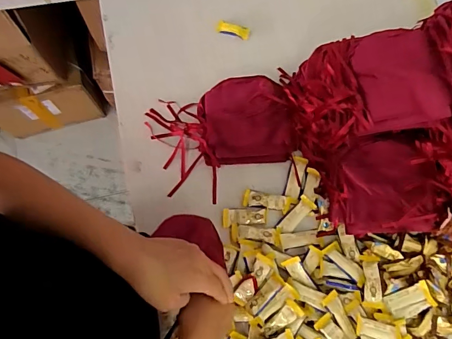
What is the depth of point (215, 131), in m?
0.63
